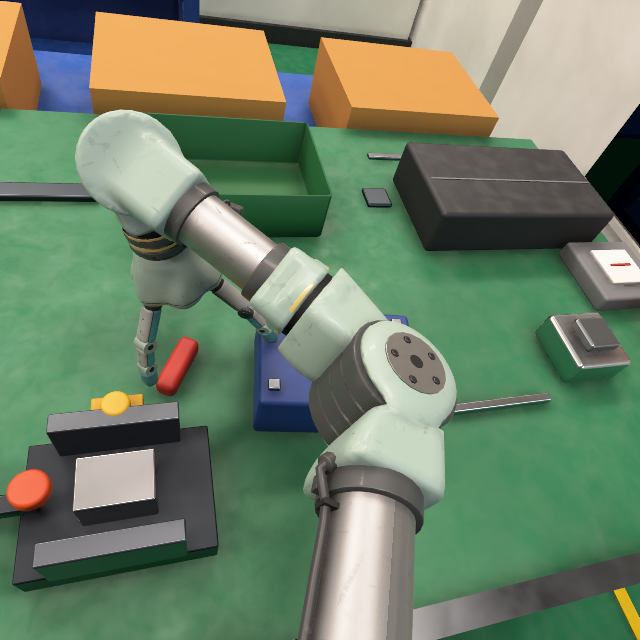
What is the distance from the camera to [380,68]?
1.144 meters

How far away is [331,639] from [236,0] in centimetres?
319.9

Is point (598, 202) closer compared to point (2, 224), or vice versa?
point (2, 224)

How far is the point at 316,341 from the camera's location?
370 mm

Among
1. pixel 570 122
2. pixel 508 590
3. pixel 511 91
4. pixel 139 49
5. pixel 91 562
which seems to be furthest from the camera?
pixel 511 91

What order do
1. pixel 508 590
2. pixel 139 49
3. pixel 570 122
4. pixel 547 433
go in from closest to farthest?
pixel 508 590
pixel 547 433
pixel 139 49
pixel 570 122

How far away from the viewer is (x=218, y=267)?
396 millimetres

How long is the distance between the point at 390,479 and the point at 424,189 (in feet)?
2.157

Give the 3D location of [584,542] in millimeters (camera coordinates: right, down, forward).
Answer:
(326, 274, 601)

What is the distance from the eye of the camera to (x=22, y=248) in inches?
27.36

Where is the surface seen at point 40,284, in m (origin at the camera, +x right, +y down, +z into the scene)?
(-0.381, -0.048, 0.665)

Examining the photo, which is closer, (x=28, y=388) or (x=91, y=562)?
(x=91, y=562)

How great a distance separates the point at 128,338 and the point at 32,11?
2307mm

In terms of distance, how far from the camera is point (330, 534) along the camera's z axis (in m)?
0.278

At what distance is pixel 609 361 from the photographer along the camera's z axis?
72.5 centimetres

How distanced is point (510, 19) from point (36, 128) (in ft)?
7.265

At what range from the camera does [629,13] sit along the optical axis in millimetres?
1463

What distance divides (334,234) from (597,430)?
506mm

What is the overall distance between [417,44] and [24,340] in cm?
316.2

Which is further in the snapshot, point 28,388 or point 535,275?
point 535,275

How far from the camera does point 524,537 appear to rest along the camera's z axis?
59.0 centimetres

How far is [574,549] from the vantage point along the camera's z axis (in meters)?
0.593

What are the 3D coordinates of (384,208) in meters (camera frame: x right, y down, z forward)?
(0.121, -0.209, 0.915)
